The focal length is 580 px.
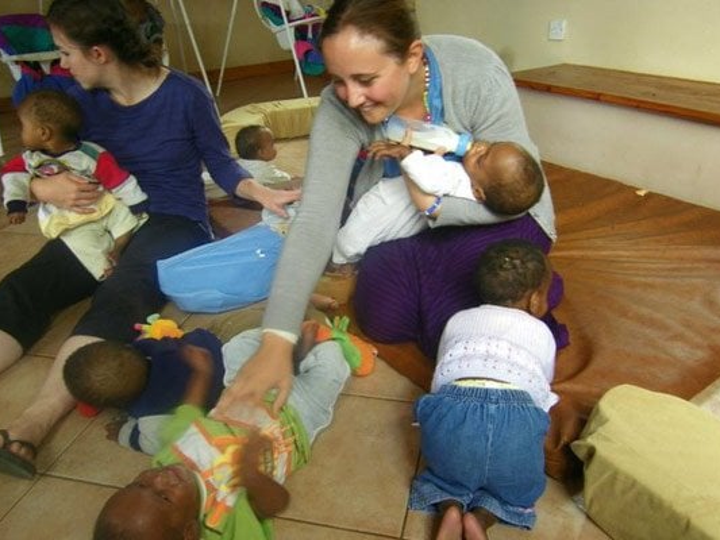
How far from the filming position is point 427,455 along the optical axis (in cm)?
112

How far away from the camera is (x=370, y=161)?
1575mm

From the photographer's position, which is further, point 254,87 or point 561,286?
point 254,87

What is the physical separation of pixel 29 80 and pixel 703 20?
9.15 ft

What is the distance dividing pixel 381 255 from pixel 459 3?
290 centimetres

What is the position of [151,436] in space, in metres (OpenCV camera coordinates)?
(-0.45, 0.36, 1.24)

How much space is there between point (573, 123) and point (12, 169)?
228cm

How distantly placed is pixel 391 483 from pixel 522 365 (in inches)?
14.9

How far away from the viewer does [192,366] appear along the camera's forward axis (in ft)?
4.15

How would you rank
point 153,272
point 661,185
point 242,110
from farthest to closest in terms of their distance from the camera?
point 242,110 → point 661,185 → point 153,272

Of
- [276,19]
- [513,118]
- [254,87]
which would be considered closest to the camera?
[513,118]

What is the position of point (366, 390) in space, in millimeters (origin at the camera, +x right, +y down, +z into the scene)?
(17, 306, 1468)

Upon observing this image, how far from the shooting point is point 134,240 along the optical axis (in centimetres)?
175

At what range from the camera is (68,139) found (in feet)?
5.56

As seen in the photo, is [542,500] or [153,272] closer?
[542,500]

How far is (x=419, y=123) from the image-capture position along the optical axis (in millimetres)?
1404

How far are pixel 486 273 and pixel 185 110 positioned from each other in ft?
3.47

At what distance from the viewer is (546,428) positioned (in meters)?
1.08

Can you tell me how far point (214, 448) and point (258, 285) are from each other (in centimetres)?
75

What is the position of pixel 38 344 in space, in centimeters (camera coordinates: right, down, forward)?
(-95, 22, 171)

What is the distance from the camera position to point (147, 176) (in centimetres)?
181

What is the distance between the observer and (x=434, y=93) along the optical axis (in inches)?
54.7

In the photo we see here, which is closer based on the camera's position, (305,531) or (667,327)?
(305,531)
